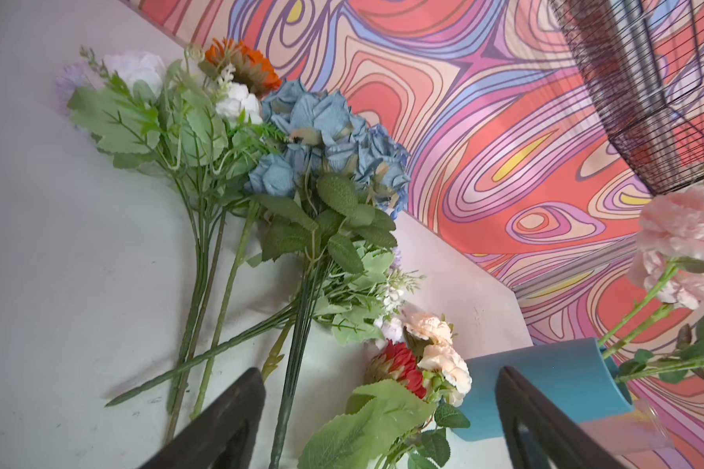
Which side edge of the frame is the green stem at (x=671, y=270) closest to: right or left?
right
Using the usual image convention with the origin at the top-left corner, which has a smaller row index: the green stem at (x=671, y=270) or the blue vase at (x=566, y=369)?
the green stem
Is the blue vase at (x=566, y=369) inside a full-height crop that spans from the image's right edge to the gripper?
yes
